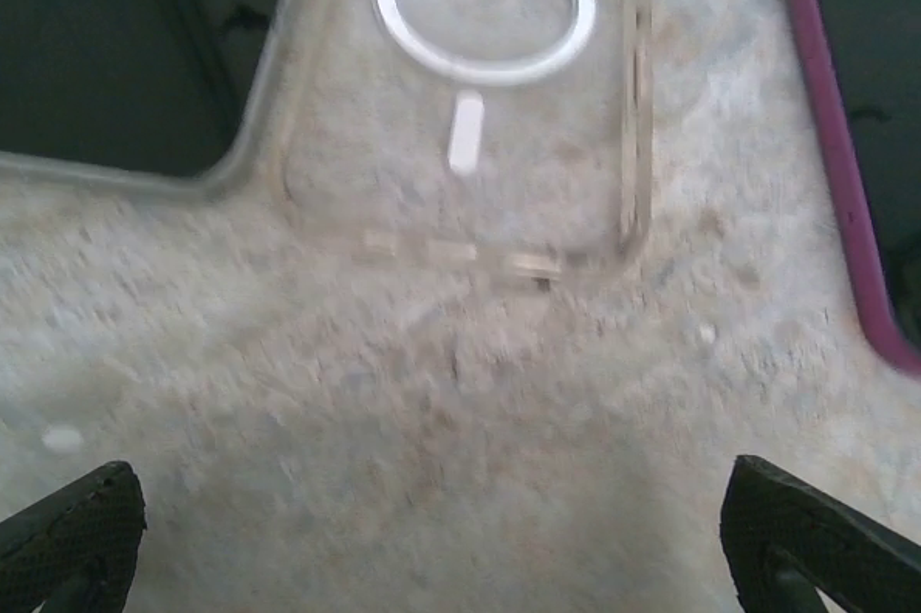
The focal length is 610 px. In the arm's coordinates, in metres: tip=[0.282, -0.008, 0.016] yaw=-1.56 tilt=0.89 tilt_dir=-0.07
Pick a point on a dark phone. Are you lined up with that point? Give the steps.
Dark phone: pixel (85, 50)
Spot straight below the gripper: (426, 498)
Offset right in the picture ≈ -0.072 m
Offset up in the picture ≈ 0.088 m
Picture right, in the arm's axes = (cos(yaw), sin(yaw)) = (cos(-1.56), sin(-1.56)) = (0.011, -1.000)
Picture up, in the arm's axes = (-sin(yaw), cos(yaw)) = (1.000, 0.011)
Move = offset right · picture right + offset up · picture up = -0.072 · (0.011, -1.000) + 0.088 · (1.000, 0.011) = (0.087, 0.073) m
New position = tip + move = (0.282, -0.008) + (0.087, 0.073) = (0.369, 0.065) m
Length of the move = √(0.087² + 0.073²) = 0.114 m
Lined up (within 0.02 m)? 0.114 ≥ 0.02, so no
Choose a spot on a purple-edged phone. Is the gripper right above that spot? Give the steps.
Purple-edged phone: pixel (859, 143)
Spot straight below the gripper: (426, 498)
Offset right in the picture ≈ 0.096 m
Offset up in the picture ≈ 0.073 m
Picture right, in the arm's axes = (cos(yaw), sin(yaw)) = (cos(-1.56), sin(-1.56)) = (0.011, -1.000)
Picture up, in the arm's axes = (-sin(yaw), cos(yaw)) = (1.000, 0.011)
Move = offset right · picture right + offset up · picture up = 0.096 · (0.011, -1.000) + 0.073 · (1.000, 0.011) = (0.074, -0.095) m
New position = tip + move = (0.282, -0.008) + (0.074, -0.095) = (0.356, -0.103) m
Length of the move = √(0.074² + (-0.095)²) = 0.120 m
Lined up (within 0.02 m)? 0.120 ≥ 0.02, so no
